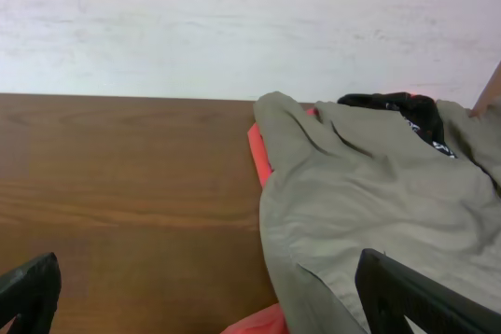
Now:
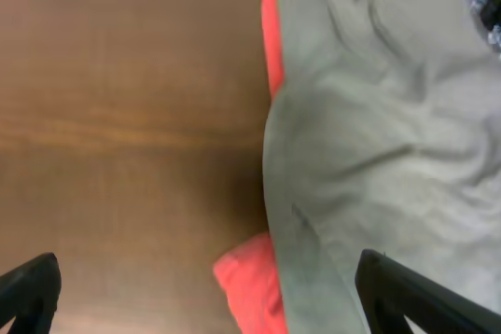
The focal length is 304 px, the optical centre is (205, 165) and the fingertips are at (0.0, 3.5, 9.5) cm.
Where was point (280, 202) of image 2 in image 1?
[282, 263]
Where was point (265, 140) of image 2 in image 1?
[260, 215]
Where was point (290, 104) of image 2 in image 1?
[279, 187]
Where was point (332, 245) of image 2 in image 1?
[345, 296]
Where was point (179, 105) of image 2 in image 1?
[179, 196]
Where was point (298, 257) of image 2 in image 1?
[309, 312]
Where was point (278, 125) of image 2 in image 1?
[271, 203]
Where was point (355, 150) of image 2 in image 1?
[348, 220]
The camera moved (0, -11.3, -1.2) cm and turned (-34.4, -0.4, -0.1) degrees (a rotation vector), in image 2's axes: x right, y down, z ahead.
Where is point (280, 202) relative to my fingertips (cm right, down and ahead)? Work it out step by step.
In image 1: (282, 263)
Lens distortion: small
With the camera's turn undone = (282, 263) rotated by (34.4, 0.4, 0.1) degrees = (284, 75)
Disparity in y = 75 − 202 = -127 px
Pixels from centre = 75 − 165 = -90 px
Depth = (focal length × move down − pixels from centre × move ahead) ÷ disparity = (304 × (-11.3) − (-90) × (-1.2)) ÷ (-127) = (-3435.2 − 108) ÷ (-127) = -3543.2 ÷ (-127) = 27.9 cm
Right of the camera = (x − centre x) × depth ÷ focal length = (280 − 205) × 27.9 ÷ 304 = 6.9 cm
Down from the camera = (y − centre y) × depth ÷ focal length = (202 − 165) × 27.9 ÷ 304 = 3.4 cm
From the fingertips = (right, down, depth) − fingertips = (6.9, 3.4, 27.9) − (0.0, 3.5, 9.5) = (6.9, -0.1, 18.4) cm
Between the fingers? no
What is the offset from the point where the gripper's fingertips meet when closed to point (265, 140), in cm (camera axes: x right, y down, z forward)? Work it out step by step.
In image 1: (260, 215)
Lens distortion: small
With the camera's turn undone = (260, 215) rotated by (34.4, 0.4, 0.1) degrees = (267, 23)
Disparity in y = 23 − 140 = -117 px
Pixels from centre = 23 − 165 = -142 px
Depth = (focal length × move down − pixels from centre × move ahead) ÷ disparity = (304 × (-11.3) − (-142) × (-1.2)) ÷ (-117) = (-3435.2 − 170.4) ÷ (-117) = -3605.6 ÷ (-117) = 30.8 cm
Right of the camera = (x − centre x) × depth ÷ focal length = (265 − 205) × 30.8 ÷ 304 = 6.1 cm
Down from the camera = (y − centre y) × depth ÷ focal length = (140 − 165) × 30.8 ÷ 304 = -2.5 cm
From the fingertips = (right, down, depth) − fingertips = (6.1, -2.5, 30.8) − (0.0, 3.5, 9.5) = (6.1, -6.0, 21.3) cm
Between the fingers? no
